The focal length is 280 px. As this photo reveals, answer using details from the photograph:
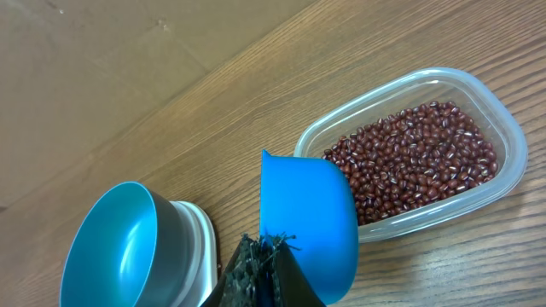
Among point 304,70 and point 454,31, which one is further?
point 304,70

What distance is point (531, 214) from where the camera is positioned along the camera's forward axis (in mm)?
210

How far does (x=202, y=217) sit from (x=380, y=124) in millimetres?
243

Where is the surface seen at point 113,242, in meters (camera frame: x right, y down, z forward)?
(-0.211, 0.122, 0.369)

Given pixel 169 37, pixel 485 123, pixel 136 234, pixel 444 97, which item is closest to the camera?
pixel 485 123

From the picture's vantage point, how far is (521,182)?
0.722 ft

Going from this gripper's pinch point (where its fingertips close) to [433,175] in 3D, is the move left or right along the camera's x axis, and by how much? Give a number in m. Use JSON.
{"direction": "right", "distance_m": 0.125}

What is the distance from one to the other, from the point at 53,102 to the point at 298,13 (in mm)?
500

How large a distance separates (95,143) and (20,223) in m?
0.33

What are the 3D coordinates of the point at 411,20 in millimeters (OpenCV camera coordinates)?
(174, -162, 338)

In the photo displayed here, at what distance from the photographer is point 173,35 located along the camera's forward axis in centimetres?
46.5

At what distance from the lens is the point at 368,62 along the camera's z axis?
34.6cm

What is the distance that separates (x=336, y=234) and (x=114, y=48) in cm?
50.8

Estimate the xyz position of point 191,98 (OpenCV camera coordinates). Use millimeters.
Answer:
(-151, -102, 528)

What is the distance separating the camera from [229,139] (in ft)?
1.40

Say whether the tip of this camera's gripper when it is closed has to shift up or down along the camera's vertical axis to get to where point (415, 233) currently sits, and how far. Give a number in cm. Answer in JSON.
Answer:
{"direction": "down", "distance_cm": 3.8}

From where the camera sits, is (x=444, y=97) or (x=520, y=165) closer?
(x=520, y=165)

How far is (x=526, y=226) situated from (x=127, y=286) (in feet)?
1.38

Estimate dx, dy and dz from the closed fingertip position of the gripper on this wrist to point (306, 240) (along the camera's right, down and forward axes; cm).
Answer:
(1.4, -0.1, 1.2)

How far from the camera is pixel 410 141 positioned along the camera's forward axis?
23.0cm

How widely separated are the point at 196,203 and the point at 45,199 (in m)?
0.56

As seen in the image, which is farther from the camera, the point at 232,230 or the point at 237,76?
the point at 237,76

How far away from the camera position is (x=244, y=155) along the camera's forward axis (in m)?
0.40

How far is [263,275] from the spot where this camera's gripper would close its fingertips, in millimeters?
22

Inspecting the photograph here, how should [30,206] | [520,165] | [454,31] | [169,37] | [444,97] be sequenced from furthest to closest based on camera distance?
[30,206] → [169,37] → [454,31] → [444,97] → [520,165]

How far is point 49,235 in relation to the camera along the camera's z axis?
0.61 metres

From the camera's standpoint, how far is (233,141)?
1.370ft
